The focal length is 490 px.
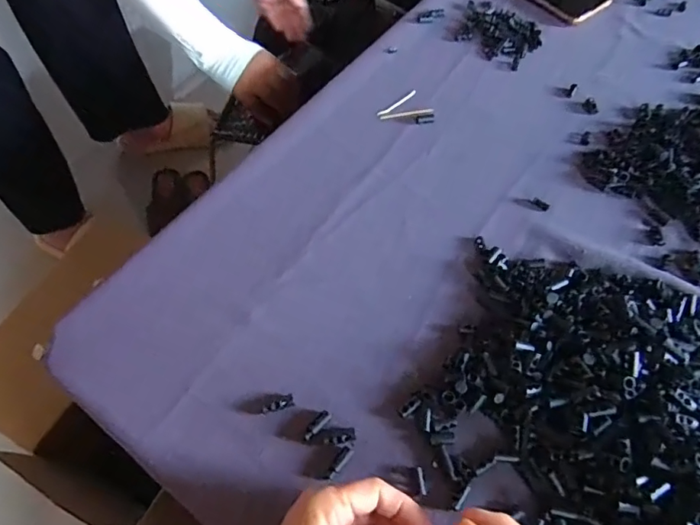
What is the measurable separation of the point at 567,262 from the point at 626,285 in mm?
49

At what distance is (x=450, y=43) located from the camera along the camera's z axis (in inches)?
23.43

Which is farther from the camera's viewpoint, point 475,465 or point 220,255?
point 220,255

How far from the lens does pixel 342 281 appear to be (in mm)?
425

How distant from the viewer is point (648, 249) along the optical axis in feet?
1.454

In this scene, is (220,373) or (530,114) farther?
(530,114)

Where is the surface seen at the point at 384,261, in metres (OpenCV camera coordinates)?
(0.030, -0.001, 0.438)

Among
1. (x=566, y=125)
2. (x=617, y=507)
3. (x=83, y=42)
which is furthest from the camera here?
(x=83, y=42)

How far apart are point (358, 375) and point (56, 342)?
0.244 meters

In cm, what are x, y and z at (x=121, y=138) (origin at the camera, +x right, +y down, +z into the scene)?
(-54.6, -29.6, 115.6)

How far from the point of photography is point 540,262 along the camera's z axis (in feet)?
1.407

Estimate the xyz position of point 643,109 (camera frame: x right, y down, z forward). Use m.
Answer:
(0.316, -0.165, 0.532)

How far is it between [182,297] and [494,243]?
276mm

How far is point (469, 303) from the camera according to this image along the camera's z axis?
1.334 ft

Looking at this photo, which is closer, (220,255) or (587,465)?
(587,465)

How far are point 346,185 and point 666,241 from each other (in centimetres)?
29.6

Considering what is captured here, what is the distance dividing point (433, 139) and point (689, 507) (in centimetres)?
37.0

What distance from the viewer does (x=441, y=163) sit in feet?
1.627

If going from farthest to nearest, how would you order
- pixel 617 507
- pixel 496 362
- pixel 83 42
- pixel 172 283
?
pixel 83 42 > pixel 172 283 > pixel 496 362 > pixel 617 507

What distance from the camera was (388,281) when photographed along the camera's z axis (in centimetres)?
42.8

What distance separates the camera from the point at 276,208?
45.0 cm

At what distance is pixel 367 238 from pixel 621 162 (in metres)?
0.261

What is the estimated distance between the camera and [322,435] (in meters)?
0.352
